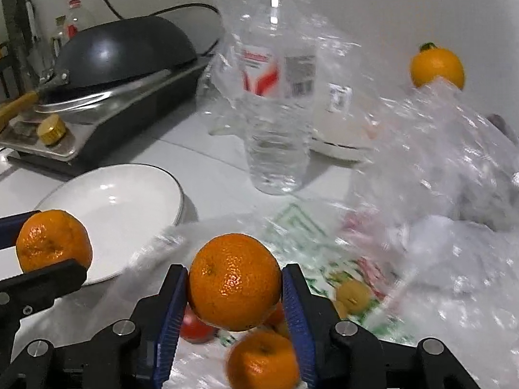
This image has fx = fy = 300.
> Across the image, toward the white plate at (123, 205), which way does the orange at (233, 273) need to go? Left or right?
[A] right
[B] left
B
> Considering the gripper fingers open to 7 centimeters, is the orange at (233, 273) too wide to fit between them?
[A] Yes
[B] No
B
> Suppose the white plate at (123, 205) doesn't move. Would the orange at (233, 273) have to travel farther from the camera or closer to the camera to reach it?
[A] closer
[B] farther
B
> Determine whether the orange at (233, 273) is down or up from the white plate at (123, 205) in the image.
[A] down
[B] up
A
